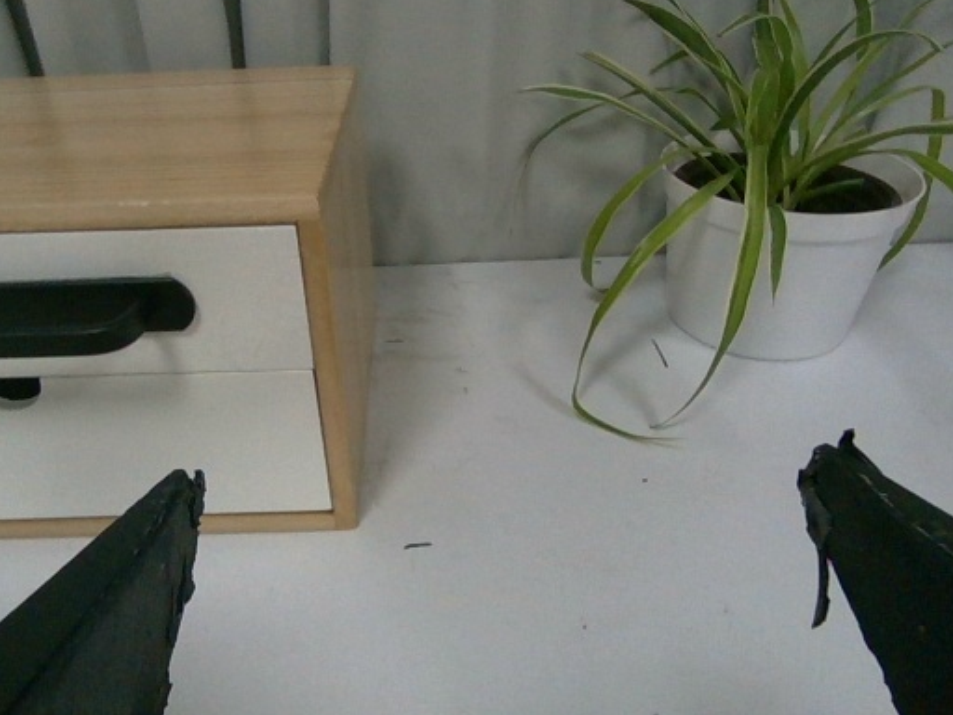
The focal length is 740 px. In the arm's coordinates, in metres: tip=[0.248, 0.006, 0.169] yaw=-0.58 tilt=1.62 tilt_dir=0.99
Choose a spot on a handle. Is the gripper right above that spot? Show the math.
Handle: at (2, 319)
Spot straight below the gripper: below the image
Offset right in the image ~ -0.197 m
Offset up in the image ~ 0.215 m
Image right, in the arm's axes = (cos(yaw), sin(yaw)) = (cos(-0.58), sin(-0.58)) = (0.836, -0.548)
Image up, in the arm's axes = (-sin(yaw), cos(yaw)) = (0.548, 0.836)
Move = offset right * image right + offset up * image up = -0.197 * (0.836, -0.548) + 0.215 * (0.548, 0.836) = (-0.047, 0.288) m
New position = tip + move = (0.248, 0.006) + (-0.047, 0.288) = (0.201, 0.294) m
Distance to move = sqrt((-0.047)**2 + 0.288**2) = 0.292 m
Lined up (within 0.02 m)? 0.292 >= 0.02, so no
